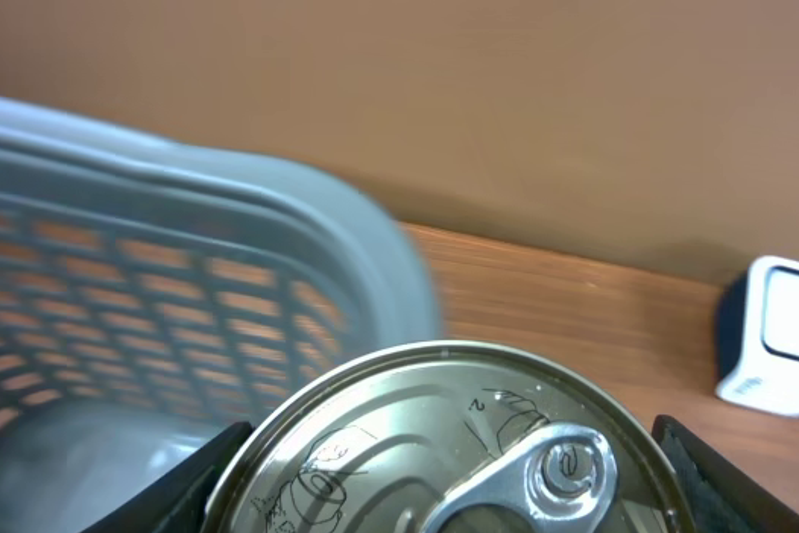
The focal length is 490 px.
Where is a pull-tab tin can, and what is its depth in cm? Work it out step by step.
Position in the image: (450, 442)
Edge pixels: (246, 444), (655, 444)
Apparent span = 655 − 246 = 409 px
True span ≈ 6.7 cm
Distance from the camera = focal length × true span ÷ apparent span = 490 × 6.7 ÷ 409 = 8.0 cm
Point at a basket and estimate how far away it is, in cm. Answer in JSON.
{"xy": [190, 272], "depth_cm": 19.7}
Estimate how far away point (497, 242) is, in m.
0.52
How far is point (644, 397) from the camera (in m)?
0.45
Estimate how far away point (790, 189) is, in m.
0.43
